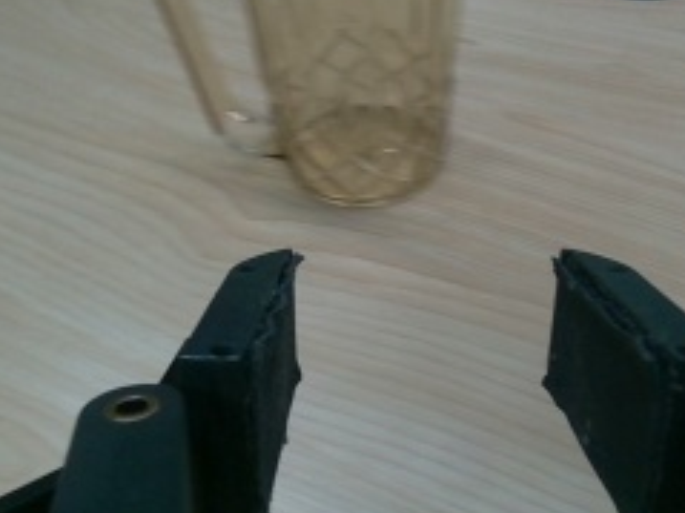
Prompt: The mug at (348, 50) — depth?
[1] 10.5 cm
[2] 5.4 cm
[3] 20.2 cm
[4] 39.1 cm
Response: 3

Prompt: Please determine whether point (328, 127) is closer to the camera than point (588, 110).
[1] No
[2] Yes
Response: 2

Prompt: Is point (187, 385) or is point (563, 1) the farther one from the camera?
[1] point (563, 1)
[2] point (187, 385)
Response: 1

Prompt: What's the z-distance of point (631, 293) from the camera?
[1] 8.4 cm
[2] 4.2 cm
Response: 1

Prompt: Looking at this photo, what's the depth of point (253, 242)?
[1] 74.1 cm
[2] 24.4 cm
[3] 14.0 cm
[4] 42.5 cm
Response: 2

